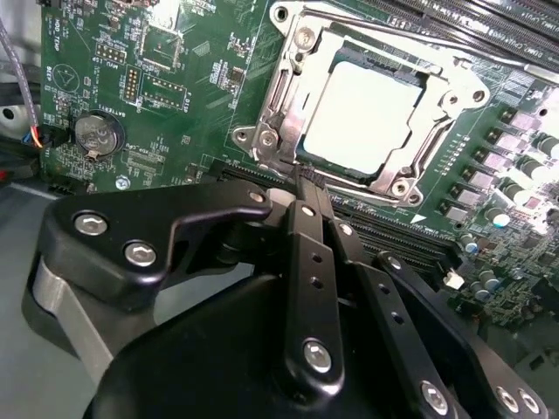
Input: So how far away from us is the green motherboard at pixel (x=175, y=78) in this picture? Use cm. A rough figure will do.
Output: 16 centimeters
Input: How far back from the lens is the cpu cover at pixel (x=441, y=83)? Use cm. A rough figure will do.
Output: 15 centimeters
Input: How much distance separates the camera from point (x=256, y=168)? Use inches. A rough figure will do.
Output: 7 inches
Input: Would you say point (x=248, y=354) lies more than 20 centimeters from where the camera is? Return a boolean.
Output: false
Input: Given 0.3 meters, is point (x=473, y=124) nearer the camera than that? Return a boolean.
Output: true
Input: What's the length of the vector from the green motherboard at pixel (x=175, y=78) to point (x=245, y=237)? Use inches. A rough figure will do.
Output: 4 inches
